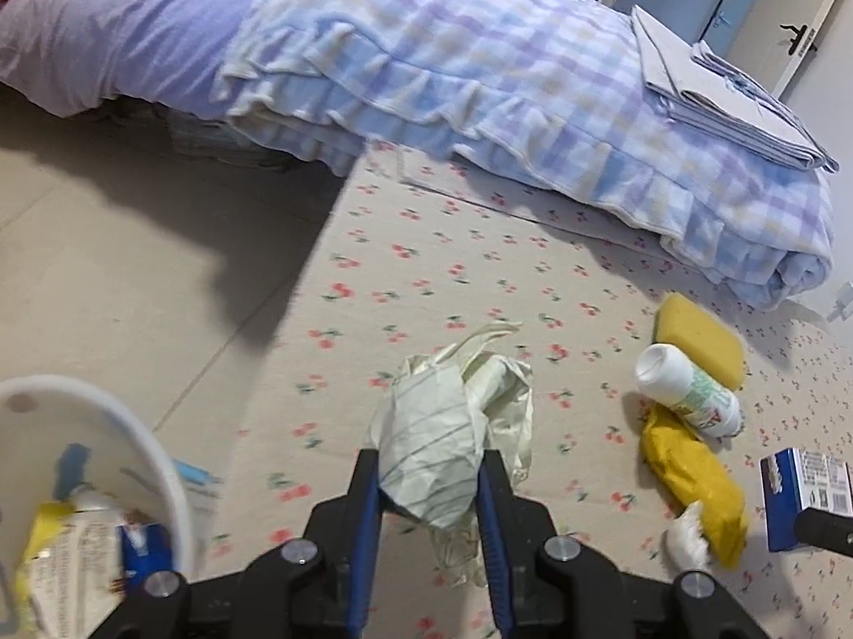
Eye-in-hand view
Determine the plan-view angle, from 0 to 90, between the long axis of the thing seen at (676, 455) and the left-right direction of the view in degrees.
53°.
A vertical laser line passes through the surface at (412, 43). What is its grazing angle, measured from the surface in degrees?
36°.
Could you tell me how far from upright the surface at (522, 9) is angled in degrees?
68°.
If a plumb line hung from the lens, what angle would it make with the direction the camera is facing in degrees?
43°.
